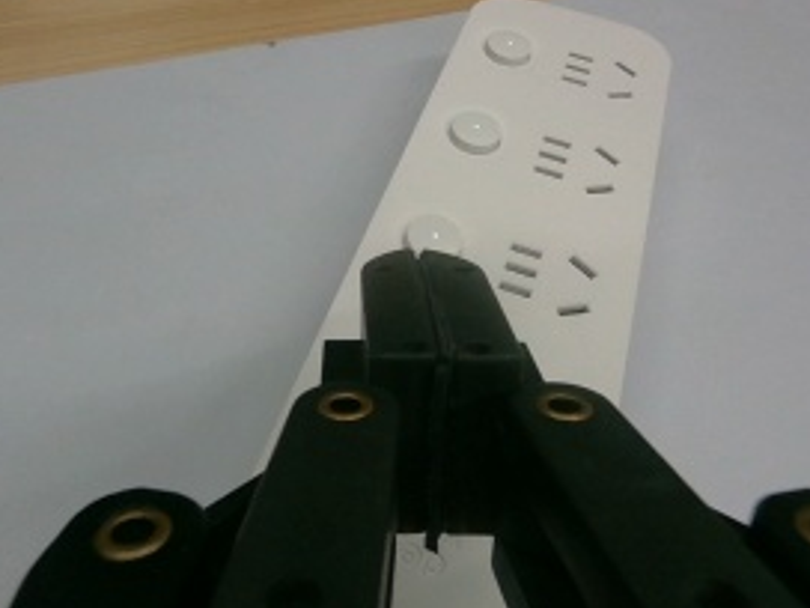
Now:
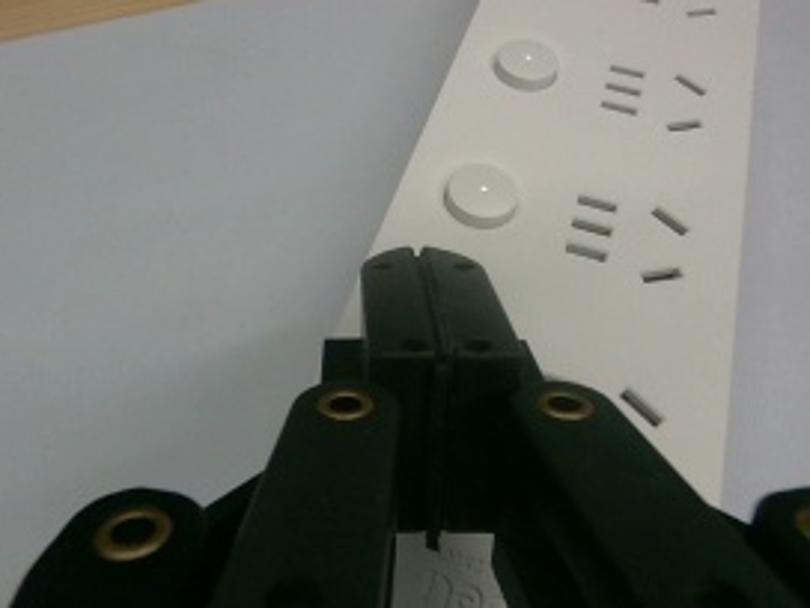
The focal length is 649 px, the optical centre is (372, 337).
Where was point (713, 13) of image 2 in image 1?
[629, 96]
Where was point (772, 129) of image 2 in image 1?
[682, 190]
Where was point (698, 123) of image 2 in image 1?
[611, 188]
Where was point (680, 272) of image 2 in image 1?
[588, 309]
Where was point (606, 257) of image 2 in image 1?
[530, 294]
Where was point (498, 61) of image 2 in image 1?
[452, 128]
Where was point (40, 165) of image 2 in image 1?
[54, 194]
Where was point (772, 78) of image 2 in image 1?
[685, 146]
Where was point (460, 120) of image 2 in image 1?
[419, 177]
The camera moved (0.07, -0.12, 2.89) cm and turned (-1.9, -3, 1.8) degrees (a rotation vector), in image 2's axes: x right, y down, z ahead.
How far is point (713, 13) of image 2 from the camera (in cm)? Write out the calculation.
Same point in image 1: (629, 96)
Lens distortion: small
Without the rotation = (629, 96) rotated by (1.9, 3, -1.8) degrees = (665, 57)
Parallax in x = 665 - 713 = -48 px
Pixels from centre = 665 - 372 = 293 px
Depth = (focal length * move right - pixels from centre * move ahead) / parallax = (649 * 0.07 - 293 * 2.89) / (-48) = (45.43 - 846.77) / (-48) = -801.34 / (-48) = 16.7 cm
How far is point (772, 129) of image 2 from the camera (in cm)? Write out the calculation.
Same point in image 1: (682, 190)
Lens distortion: small
Without the rotation = (682, 190) rotated by (1.9, 3, -1.8) degrees = (722, 152)
Parallax in x = 722 - 772 = -50 px
Pixels from centre = 722 - 372 = 350 px
Depth = (focal length * move right - pixels from centre * move ahead) / parallax = (649 * 0.07 - 350 * 2.89) / (-50) = (45.43 - 1011.5) / (-50) = -966.07 / (-50) = 19.3 cm
